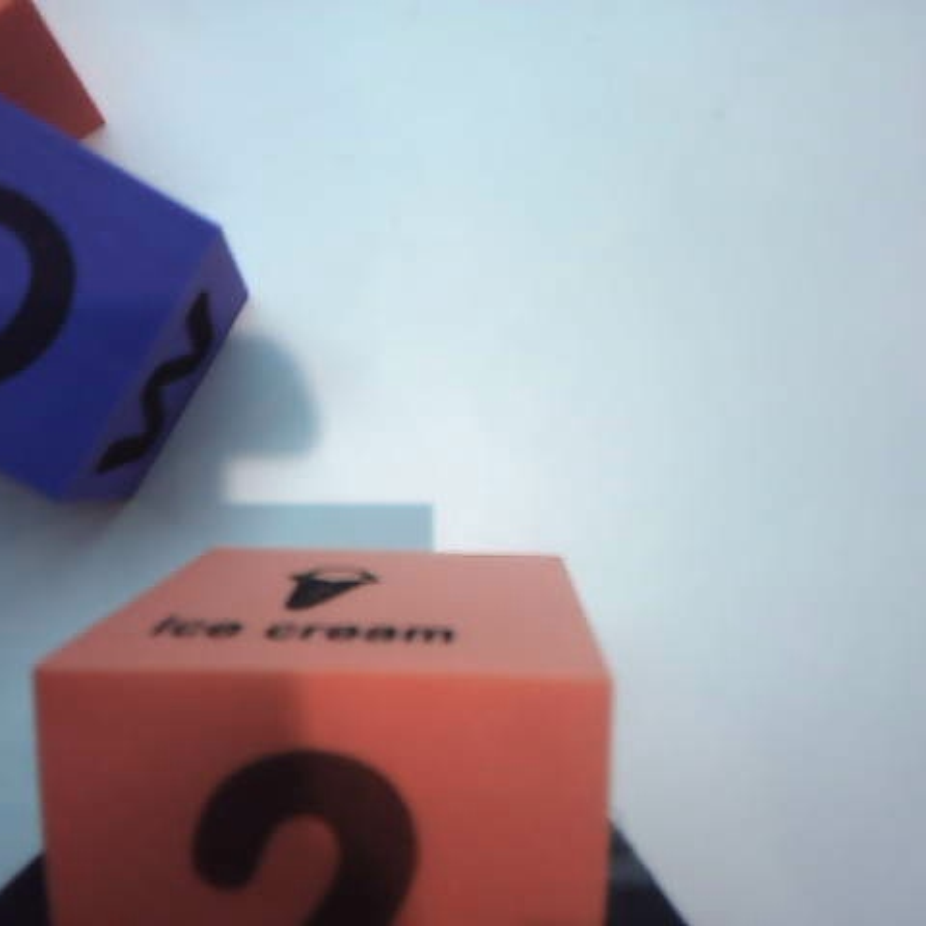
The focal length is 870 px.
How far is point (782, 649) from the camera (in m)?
0.20
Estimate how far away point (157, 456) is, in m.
0.18
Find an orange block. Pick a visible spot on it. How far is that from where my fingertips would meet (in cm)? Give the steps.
Where the fingertips would meet: at (347, 816), depth ≈ 9.5 cm
Orange block: at (303, 737), depth ≈ 7.4 cm
Forward = object depth - fingertip depth = 7.4 - 9.5 = -2.1 cm
Right of the fingertips ≈ -0.2 cm
Down from the fingertips ≈ -1.5 cm
Straight-line distance = √(forward² + right² + down²) = √((-2.1)² + (-0.2)² + (-1.5)²) = 2.6 cm
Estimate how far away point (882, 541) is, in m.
0.20
